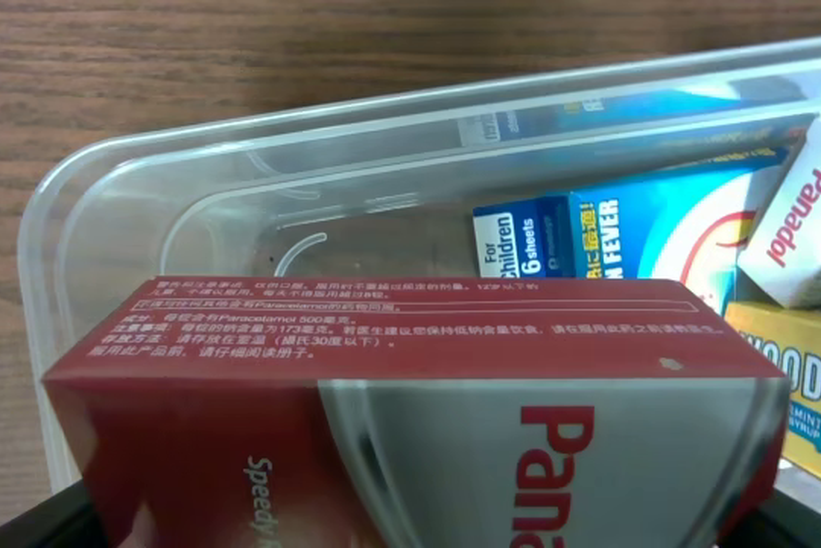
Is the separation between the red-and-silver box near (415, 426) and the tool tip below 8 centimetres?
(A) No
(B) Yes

B

